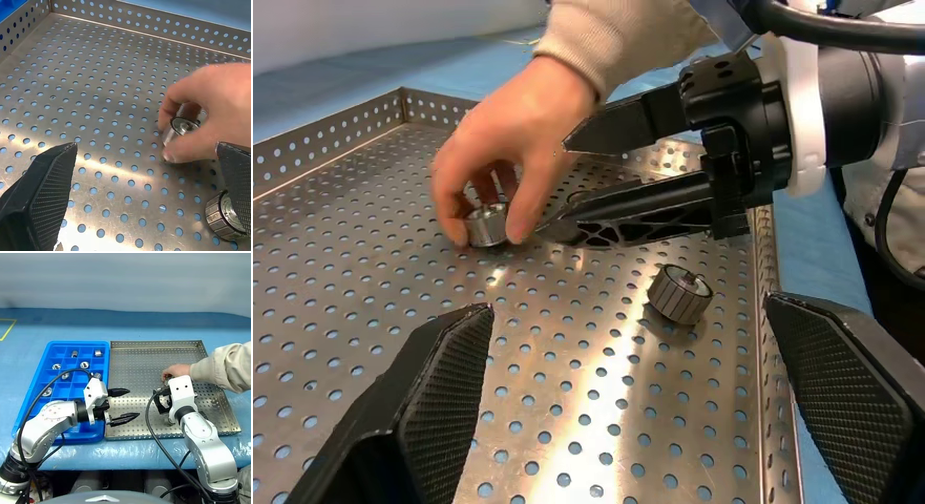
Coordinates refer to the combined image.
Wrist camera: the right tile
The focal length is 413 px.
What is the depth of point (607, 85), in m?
0.266
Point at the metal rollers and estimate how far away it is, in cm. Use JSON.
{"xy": [487, 226], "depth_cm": 27.9}
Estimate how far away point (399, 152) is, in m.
0.385
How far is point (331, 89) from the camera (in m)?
0.485
